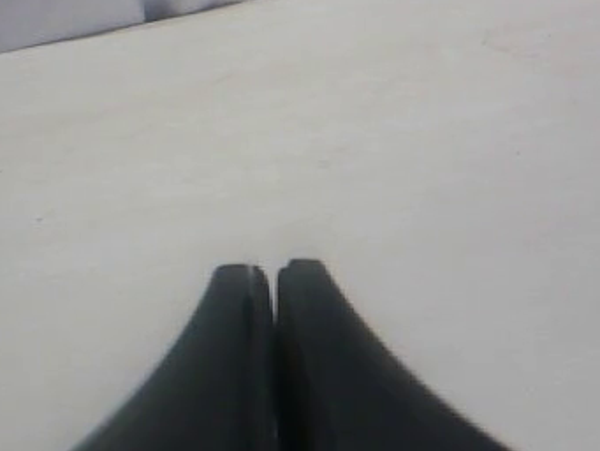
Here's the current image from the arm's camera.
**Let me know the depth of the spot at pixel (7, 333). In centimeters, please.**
41.0

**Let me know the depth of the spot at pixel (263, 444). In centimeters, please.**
7.8

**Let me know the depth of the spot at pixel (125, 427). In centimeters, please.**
7.7

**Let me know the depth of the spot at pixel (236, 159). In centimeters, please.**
49.7

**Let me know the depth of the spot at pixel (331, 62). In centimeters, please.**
57.5

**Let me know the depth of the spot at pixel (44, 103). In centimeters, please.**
58.6

